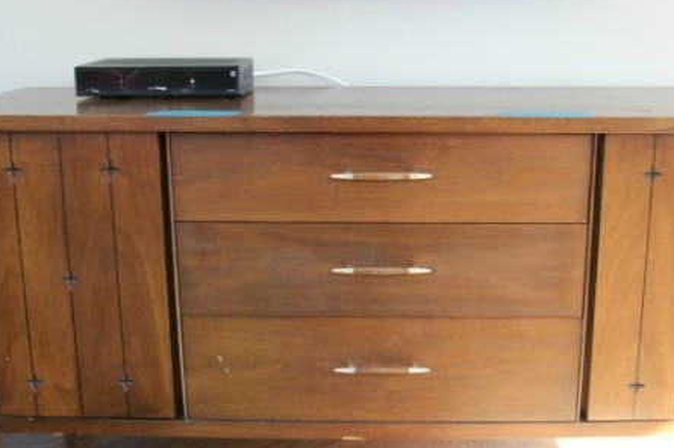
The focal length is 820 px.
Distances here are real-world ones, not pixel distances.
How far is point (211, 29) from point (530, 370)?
101 cm

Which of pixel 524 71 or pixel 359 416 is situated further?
pixel 524 71

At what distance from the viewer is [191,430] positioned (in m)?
1.51

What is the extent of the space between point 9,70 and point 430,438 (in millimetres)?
1237

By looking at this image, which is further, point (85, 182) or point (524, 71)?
point (524, 71)

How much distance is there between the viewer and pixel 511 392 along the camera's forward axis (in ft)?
4.77

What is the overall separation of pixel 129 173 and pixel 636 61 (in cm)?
112

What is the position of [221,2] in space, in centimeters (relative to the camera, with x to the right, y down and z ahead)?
(-25, -49, 182)

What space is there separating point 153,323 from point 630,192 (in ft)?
2.82

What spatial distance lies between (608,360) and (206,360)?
717 millimetres

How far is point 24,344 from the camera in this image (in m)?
1.50

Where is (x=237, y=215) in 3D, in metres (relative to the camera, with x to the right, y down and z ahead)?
(-0.17, -0.01, 1.41)

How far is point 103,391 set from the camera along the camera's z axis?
1.51 metres

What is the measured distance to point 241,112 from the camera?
1403mm

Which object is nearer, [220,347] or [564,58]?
[220,347]

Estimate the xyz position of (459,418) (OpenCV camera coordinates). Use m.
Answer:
(0.22, 0.35, 1.47)

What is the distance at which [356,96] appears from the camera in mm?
1618

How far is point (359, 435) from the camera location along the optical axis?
149 cm

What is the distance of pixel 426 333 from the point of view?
4.72 feet

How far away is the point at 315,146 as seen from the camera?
4.52ft

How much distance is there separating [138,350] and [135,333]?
0.03m
